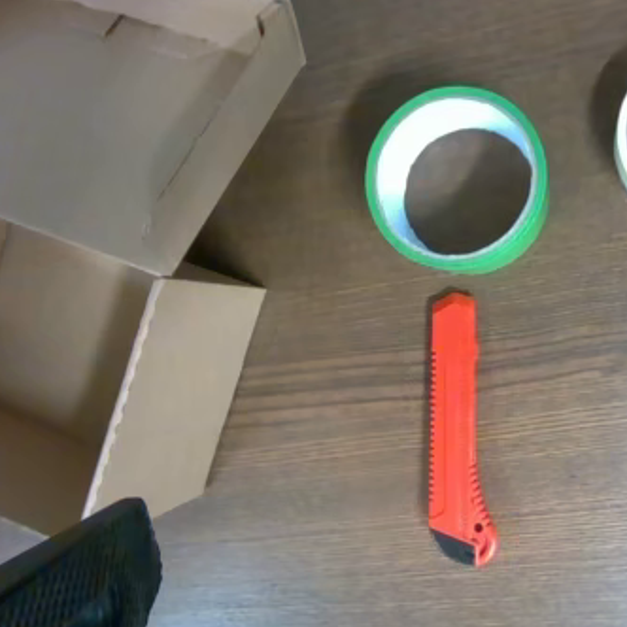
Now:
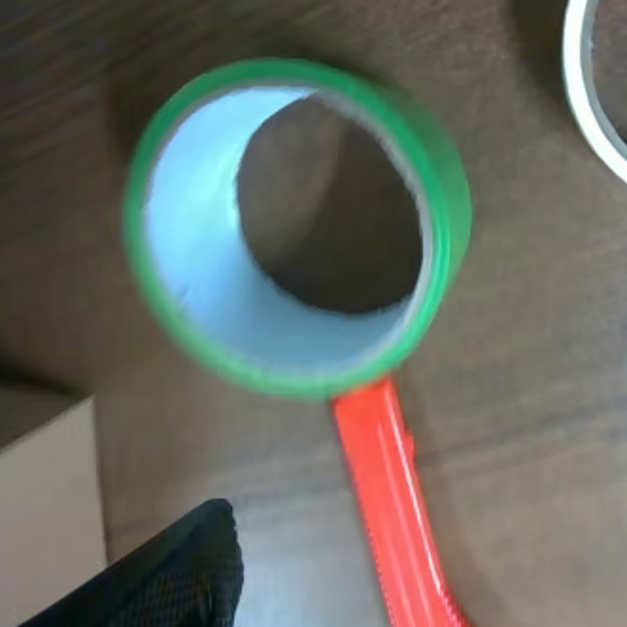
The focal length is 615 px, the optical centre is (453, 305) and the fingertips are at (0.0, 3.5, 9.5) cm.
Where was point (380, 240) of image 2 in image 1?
[487, 217]
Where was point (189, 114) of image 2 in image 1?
[423, 105]
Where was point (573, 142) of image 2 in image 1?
[613, 180]
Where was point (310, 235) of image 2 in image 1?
[446, 205]
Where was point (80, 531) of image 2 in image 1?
[219, 382]
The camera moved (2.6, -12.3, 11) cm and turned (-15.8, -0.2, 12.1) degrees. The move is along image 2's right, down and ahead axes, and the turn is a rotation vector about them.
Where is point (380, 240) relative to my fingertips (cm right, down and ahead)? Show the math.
In image 1: (487, 217)
Lens distortion: small
Without the rotation = (487, 217) rotated by (15.8, 0.2, -12.1) degrees = (452, 27)
Parallax in y = 27 − 240 = -213 px
Pixels from centre = 27 − 305 = -278 px
Depth = (focal length × move down − pixels from centre × move ahead) ÷ parallax = (615 × (-12.3) − (-278) × 11) ÷ (-213) = (-7564.5 − (-3058)) ÷ (-213) = -4506.5 ÷ (-213) = 21.2 cm
Right of the camera = (x − centre x) × depth ÷ focal length = (380 − 453) × 21.2 ÷ 615 = -2.5 cm
Down from the camera = (y − centre y) × depth ÷ focal length = (240 − 305) × 21.2 ÷ 615 = -2.2 cm
Offset = (right, down, depth) − fingertips = (-2.5, -2.2, 21.2) − (0.0, 3.5, 9.5) = (-2.5, -5.7, 11.7) cm
Would the fingertips close on that exact spot? no
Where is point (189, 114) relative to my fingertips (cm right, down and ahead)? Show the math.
In image 1: (423, 105)
Lens distortion: small
Without the rotation = (423, 105) rotated by (15.8, 0.2, -12.1) degrees = (354, -93)
Parallax in y = -93 − 114 = -207 px
Pixels from centre = -93 − 305 = -398 px
Depth = (focal length × move down − pixels from centre × move ahead) ÷ parallax = (615 × (-12.3) − (-398) × 11) ÷ (-207) = (-7564.5 − (-4378)) ÷ (-207) = -3186.5 ÷ (-207) = 15.4 cm
Right of the camera = (x − centre x) × depth ÷ focal length = (189 − 453) × 15.4 ÷ 615 = -6.6 cm
Down from the camera = (y − centre y) × depth ÷ focal length = (114 − 305) × 15.4 ÷ 615 = -4.8 cm
Offset = (right, down, depth) − fingertips = (-6.6, -4.8, 15.4) − (0.0, 3.5, 9.5) = (-6.6, -8.3, 5.9) cm
Would the fingertips close on that exact spot? no
